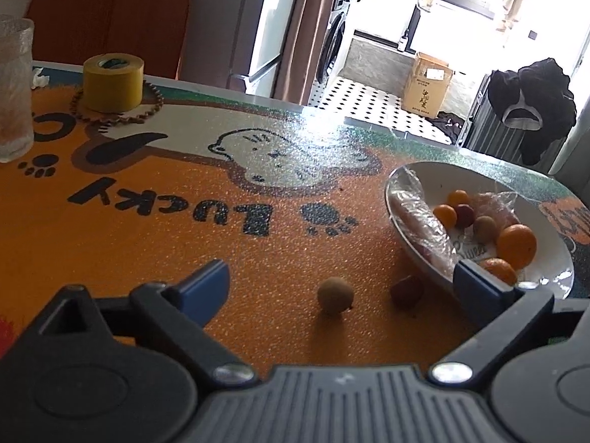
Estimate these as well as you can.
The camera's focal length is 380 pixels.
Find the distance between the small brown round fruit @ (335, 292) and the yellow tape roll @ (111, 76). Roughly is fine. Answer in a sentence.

The Euclidean distance from the small brown round fruit @ (335, 292) to the yellow tape roll @ (111, 76) measures 0.33 m.

